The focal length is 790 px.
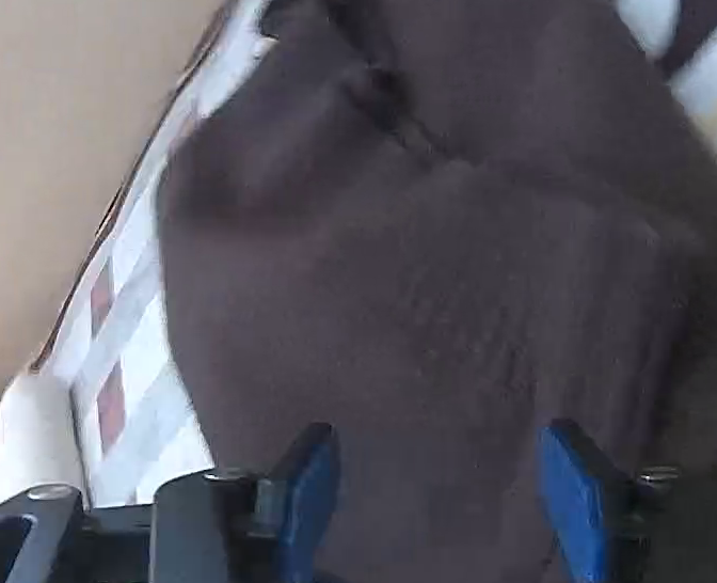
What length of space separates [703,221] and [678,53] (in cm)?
8.0

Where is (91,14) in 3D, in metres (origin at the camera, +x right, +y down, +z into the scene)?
(-0.231, -0.231, 0.631)

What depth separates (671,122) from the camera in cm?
25.6

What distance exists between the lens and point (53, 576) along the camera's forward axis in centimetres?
7.6

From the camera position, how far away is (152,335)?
24.49 inches

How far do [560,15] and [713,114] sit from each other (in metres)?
0.076

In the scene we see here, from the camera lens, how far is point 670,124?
0.256m

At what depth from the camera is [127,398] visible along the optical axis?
0.642 m

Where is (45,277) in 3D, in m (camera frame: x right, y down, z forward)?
(-0.346, -0.014, 0.844)

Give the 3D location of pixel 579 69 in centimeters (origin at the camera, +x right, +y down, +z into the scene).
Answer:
(8.2, -8.3, 28.7)

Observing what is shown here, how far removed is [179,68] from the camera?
695 millimetres

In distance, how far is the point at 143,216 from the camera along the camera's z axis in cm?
69.2

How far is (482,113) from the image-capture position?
1.056 ft

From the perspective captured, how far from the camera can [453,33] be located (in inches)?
13.45
